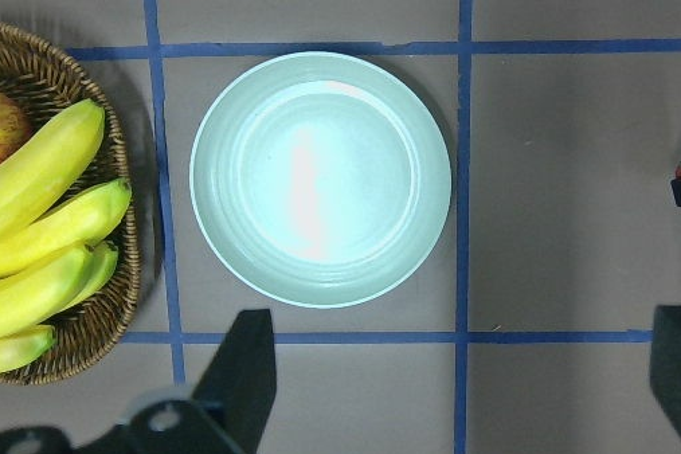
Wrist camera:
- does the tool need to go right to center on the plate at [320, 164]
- no
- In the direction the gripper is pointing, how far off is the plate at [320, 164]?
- 333 millimeters
